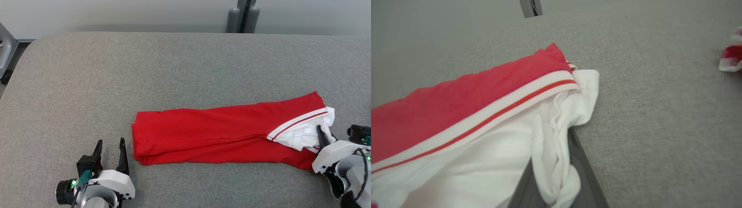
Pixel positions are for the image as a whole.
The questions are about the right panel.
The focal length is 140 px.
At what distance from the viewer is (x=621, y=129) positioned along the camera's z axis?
97mm

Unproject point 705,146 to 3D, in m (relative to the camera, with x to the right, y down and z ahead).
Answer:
(0.093, 0.027, 0.085)

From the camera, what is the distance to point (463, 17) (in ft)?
1.573

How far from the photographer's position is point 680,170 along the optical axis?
3.13 inches

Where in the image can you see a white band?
(507, 104)

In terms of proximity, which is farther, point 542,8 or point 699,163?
point 542,8

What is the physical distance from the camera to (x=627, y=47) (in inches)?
5.78

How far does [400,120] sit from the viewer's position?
0.404ft

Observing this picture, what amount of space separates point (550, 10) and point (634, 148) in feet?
1.735

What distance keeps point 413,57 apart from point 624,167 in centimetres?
31.6

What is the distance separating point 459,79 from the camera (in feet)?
0.448

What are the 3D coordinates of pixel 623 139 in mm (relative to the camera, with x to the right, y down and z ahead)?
(44, 24, 93)

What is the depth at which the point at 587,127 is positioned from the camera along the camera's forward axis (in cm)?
9.9

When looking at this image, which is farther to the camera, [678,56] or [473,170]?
[678,56]

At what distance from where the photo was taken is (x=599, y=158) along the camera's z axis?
8.8cm

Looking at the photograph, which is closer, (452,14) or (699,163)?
(699,163)

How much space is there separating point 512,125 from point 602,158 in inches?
2.52

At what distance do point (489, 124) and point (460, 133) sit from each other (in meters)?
0.022
